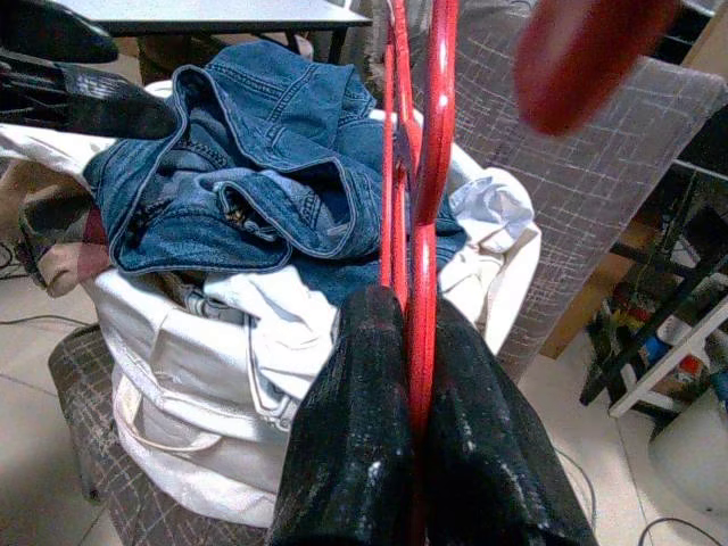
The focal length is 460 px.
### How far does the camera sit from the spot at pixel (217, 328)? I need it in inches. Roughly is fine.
around 11 in

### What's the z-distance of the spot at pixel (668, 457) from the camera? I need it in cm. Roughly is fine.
around 100 cm

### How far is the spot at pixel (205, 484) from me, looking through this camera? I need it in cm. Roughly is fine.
around 40 cm

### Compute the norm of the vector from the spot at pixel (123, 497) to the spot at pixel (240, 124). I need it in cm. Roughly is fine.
around 36 cm

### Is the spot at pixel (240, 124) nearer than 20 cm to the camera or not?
no

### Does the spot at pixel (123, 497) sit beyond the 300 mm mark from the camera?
yes

